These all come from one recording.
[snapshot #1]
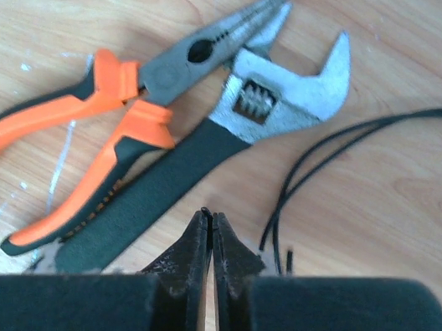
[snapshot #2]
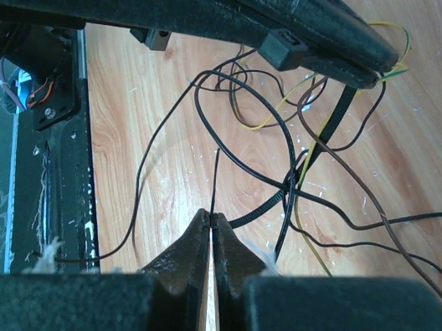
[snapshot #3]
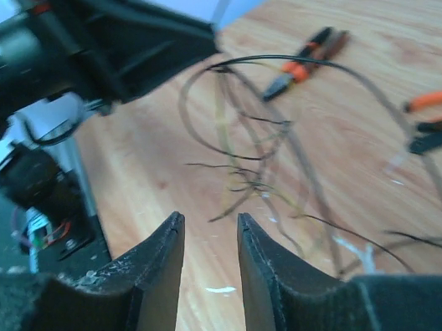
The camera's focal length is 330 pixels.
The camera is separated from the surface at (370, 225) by 14.3 in.
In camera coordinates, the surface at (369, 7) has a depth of 25.0 in.
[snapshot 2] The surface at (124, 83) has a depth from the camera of 15.0 in.
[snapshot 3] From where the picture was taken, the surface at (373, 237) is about 13.9 in away.
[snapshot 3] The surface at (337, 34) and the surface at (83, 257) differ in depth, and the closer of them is the surface at (83, 257).
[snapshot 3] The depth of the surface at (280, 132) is 19.9 in.
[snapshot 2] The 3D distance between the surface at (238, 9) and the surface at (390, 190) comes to 7.6 in.
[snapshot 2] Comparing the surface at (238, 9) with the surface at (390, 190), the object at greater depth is the surface at (390, 190).
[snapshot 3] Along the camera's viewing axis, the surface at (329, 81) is 21.3 in out.
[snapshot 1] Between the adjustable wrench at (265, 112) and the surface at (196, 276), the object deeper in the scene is the adjustable wrench at (265, 112).
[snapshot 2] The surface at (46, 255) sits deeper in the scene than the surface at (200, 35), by 9.3 in.
